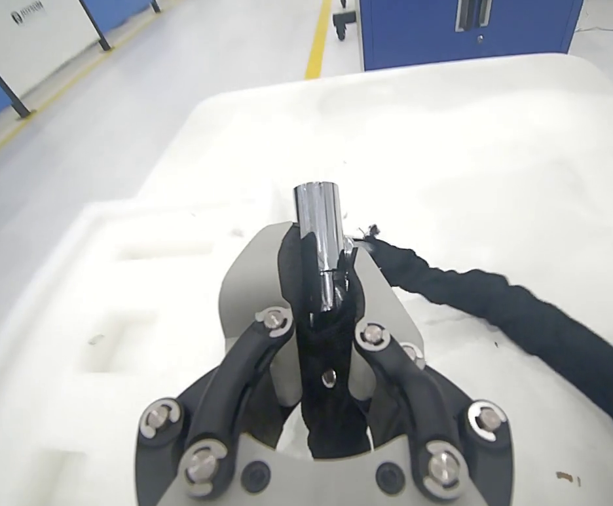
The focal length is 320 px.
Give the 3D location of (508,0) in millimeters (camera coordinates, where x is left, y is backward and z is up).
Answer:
(-554, -788, 696)

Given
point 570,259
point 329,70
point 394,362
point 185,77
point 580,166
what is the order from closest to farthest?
point 394,362, point 570,259, point 580,166, point 329,70, point 185,77

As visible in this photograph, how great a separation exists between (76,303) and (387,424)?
0.28 metres

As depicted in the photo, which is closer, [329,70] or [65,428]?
[65,428]

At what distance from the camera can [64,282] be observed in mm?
274

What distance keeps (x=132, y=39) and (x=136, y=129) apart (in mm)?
2477

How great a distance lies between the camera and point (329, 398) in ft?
0.35

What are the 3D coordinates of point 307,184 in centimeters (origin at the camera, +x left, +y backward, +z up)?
(0.0, -13.4, 2.9)

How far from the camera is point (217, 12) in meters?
3.62

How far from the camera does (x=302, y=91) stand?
493 mm

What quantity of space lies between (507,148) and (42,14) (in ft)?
13.56

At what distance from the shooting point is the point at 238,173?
386mm

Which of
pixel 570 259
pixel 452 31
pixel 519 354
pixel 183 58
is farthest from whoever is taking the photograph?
pixel 183 58

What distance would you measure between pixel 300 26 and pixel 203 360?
3.15 metres

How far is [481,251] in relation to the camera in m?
0.24

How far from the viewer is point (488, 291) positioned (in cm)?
20.2

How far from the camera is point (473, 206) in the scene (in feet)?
0.91

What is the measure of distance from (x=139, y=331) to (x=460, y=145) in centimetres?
35.6

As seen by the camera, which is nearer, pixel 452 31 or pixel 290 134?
pixel 290 134

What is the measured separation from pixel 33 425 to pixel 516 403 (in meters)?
0.30

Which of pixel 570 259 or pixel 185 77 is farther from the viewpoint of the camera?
pixel 185 77

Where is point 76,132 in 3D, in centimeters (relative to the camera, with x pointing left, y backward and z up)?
(160.1, -220.5, 83.5)

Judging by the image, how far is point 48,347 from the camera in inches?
9.22
